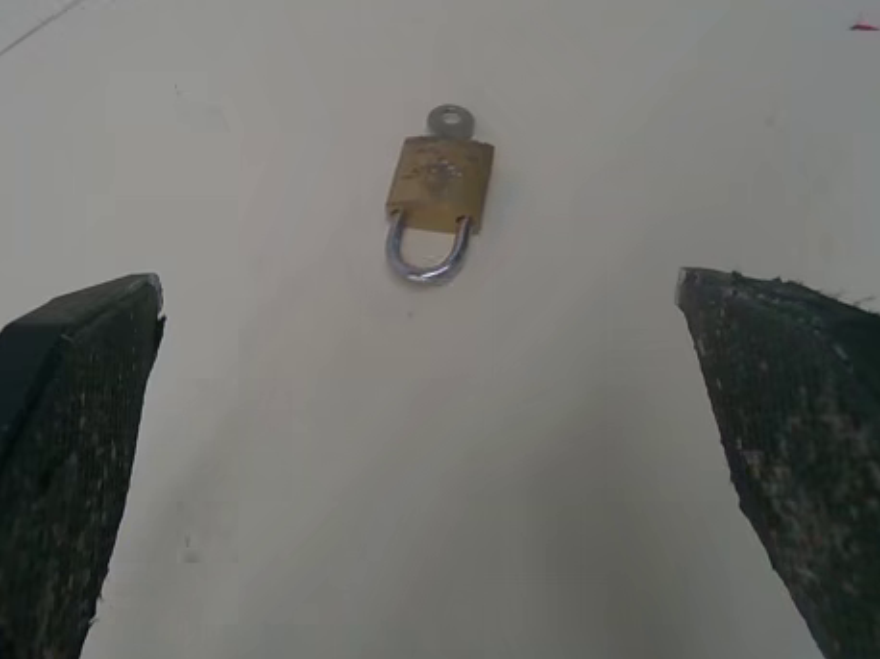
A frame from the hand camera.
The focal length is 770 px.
For this image, determine the depth of the brass padlock. Answer in centimeters. Roughly is fine.
about 19 centimeters
Let's figure out how wide the brass padlock is. Answer in centimeters. Roughly is fine.
about 2 centimeters
